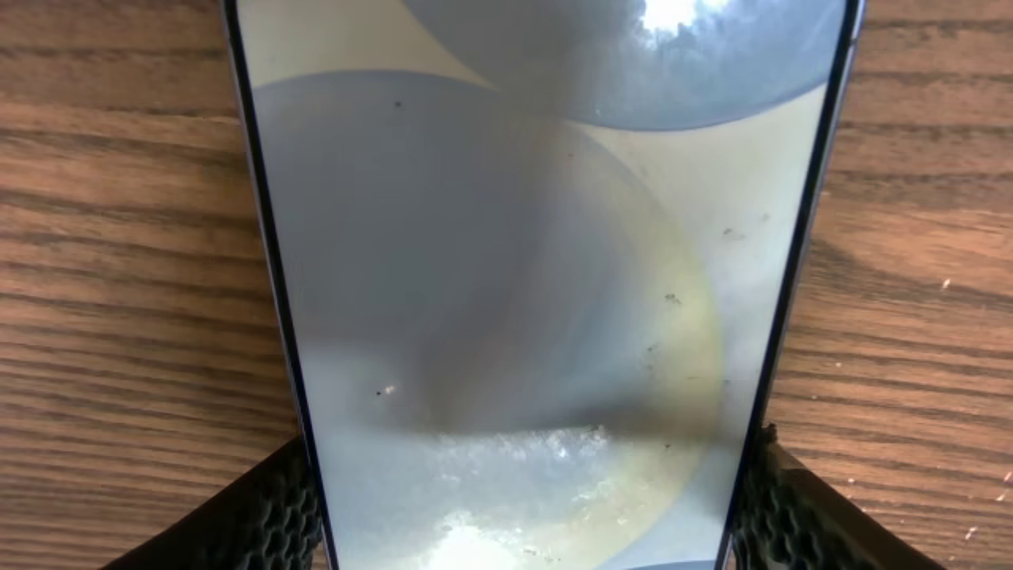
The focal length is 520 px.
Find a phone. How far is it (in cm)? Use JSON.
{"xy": [540, 160], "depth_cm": 7.1}
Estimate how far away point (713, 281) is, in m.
0.08
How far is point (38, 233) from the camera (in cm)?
8.3
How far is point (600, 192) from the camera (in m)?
0.07
